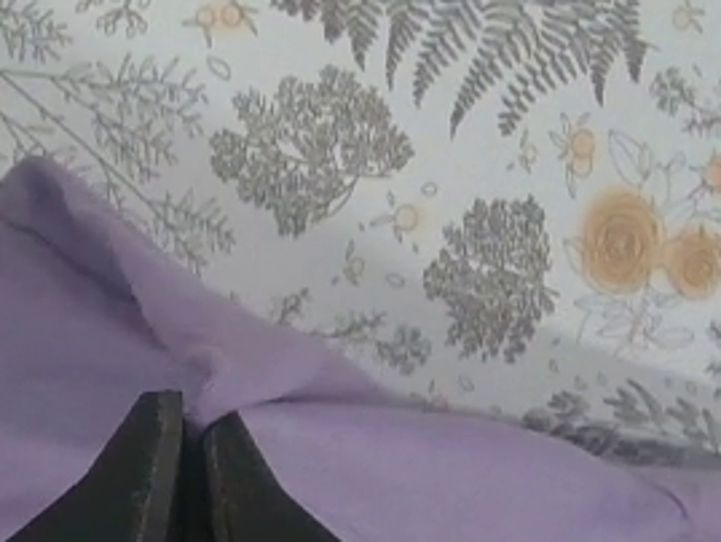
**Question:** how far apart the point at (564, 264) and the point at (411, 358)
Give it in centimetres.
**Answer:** 7.4 cm

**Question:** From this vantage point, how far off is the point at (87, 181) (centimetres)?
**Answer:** 32.3 cm

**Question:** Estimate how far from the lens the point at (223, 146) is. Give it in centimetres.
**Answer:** 34.5 cm

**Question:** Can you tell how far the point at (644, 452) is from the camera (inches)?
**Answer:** 17.7 in

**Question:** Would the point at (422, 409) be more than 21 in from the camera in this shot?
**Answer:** no

